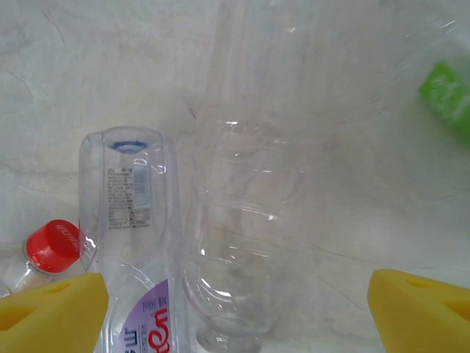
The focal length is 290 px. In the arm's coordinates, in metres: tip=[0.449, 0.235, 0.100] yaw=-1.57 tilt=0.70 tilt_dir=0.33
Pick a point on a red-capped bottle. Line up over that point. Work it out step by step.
Red-capped bottle: at (30, 264)
Going straight down, the gripper lands at: (273, 262)
Offset right in the image ≈ -0.145 m
Offset up in the image ≈ 0.000 m
Image right, in the arm's axes = (cos(yaw), sin(yaw)) = (cos(-1.57), sin(-1.57)) = (0.001, -1.000)
Image up, in the arm's axes = (-sin(yaw), cos(yaw)) = (1.000, 0.001)
Move = offset right × image right + offset up × image up = -0.145 × (0.001, -1.000) + 0.000 × (1.000, 0.001) = (0.000, 0.145) m
Goal = tip + move = (0.449, 0.235) + (0.000, 0.145) = (0.449, 0.380) m
Length of the move = √(0.000² + 0.145²) = 0.145 m
Lined up already (within 0.02 m)? 0.145 ≥ 0.02, so no
